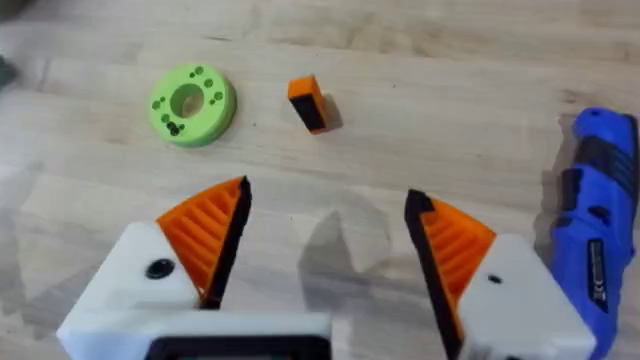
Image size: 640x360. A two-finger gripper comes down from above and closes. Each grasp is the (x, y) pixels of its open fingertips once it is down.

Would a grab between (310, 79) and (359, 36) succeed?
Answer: No

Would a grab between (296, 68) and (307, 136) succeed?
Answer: Yes

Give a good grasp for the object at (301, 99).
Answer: [[283, 106], [333, 93]]

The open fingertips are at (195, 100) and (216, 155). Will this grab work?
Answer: Yes

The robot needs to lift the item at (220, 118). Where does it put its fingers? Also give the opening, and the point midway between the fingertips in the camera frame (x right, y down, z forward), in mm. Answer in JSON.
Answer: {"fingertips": [[161, 147], [192, 110]], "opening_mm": 50, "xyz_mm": [-155, -48, 385]}

